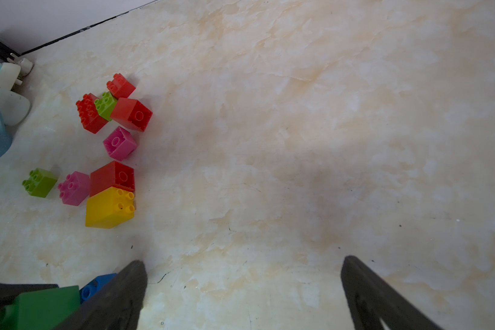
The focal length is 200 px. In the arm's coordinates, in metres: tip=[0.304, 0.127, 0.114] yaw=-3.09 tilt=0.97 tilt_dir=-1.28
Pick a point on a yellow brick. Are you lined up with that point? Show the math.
Yellow brick: at (110, 208)
Spot straight below the gripper: (283, 267)
Offset right in the picture ≈ -0.186 m
Offset up in the picture ≈ 0.055 m
Picture right, in the arm's axes = (cos(yaw), sin(yaw)) = (cos(-3.09), sin(-3.09)) = (-0.999, -0.052)
Picture up, in the arm's axes = (-sin(yaw), cos(yaw)) = (0.052, -0.999)
Move = offset right × picture right + offset up × picture up = -0.186 × (-0.999, -0.052) + 0.055 × (0.052, -0.999) = (0.189, -0.045) m
New position = tip + move = (0.304, 0.127) + (0.189, -0.045) = (0.493, 0.082) m
Length of the move = √(0.189² + (-0.045)²) = 0.194 m
Lined up (within 0.02 m)? 0.194 ≥ 0.02, so no
